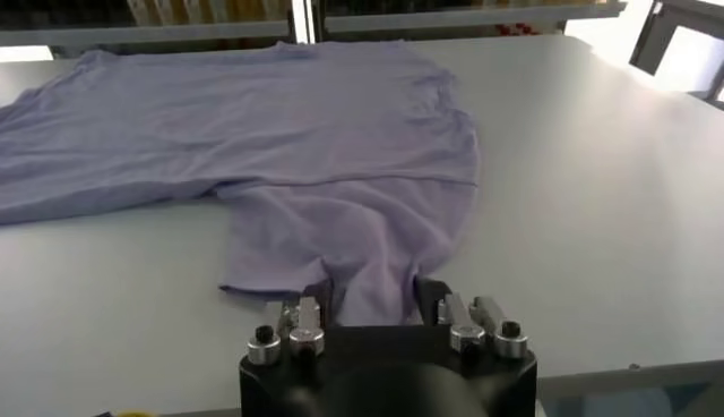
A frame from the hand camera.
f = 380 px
Find the distance between the surface at [58, 273] and the camera. (in millimeters) Leave out the unit.
265

What is the depth value of the surface at [19, 333] (millimeters)? Leave out the unit.
230

What distance is there between the surface at [95, 358] and the surface at [52, 278] (millimeters)? Leave out the unit.
85

